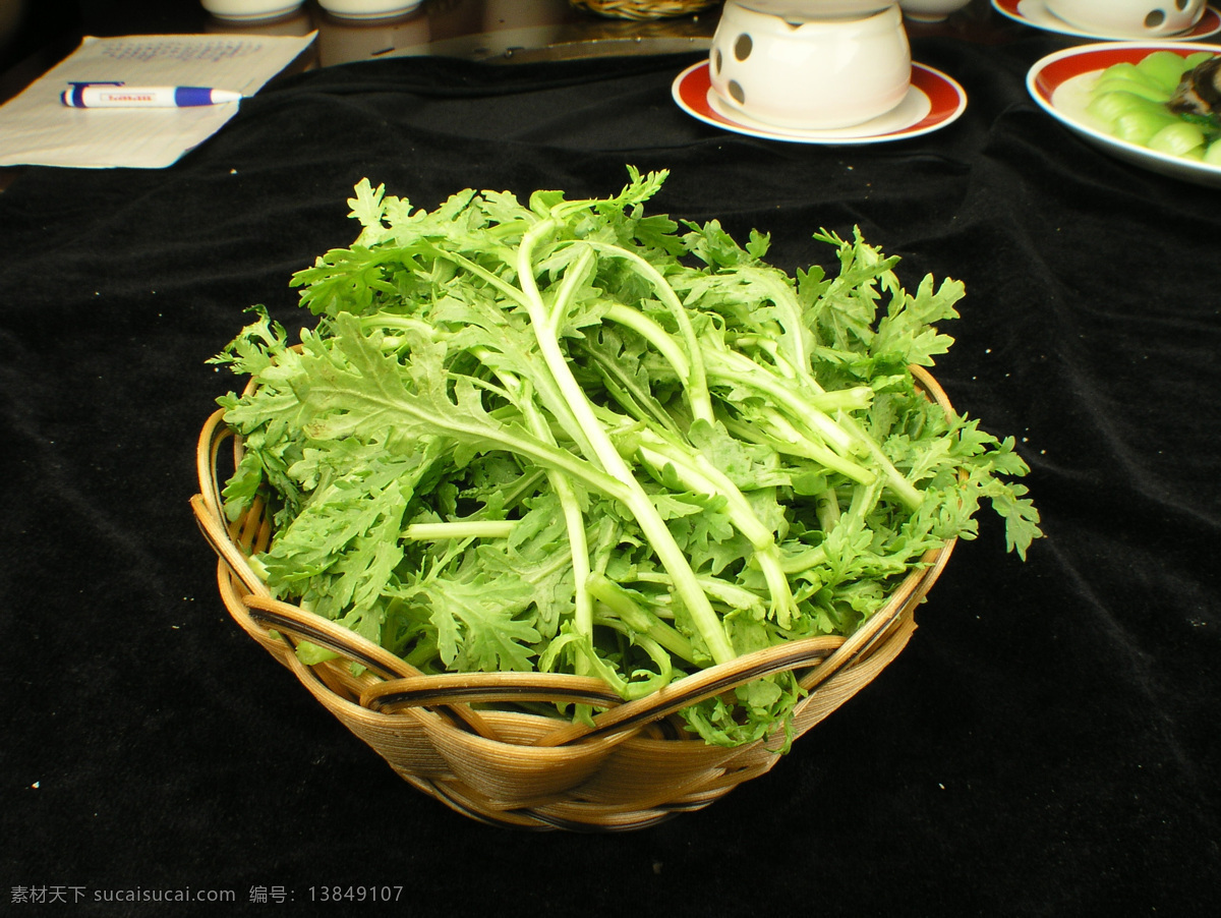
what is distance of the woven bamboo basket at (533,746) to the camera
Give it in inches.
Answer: 9.4 inches
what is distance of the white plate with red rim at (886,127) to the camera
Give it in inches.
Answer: 22.3 inches
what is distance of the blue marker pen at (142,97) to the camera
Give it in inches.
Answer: 24.9 inches
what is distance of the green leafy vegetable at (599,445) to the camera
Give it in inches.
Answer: 10.5 inches
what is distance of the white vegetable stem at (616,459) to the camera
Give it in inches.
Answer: 10.3 inches
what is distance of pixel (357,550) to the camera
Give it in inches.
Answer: 10.6 inches
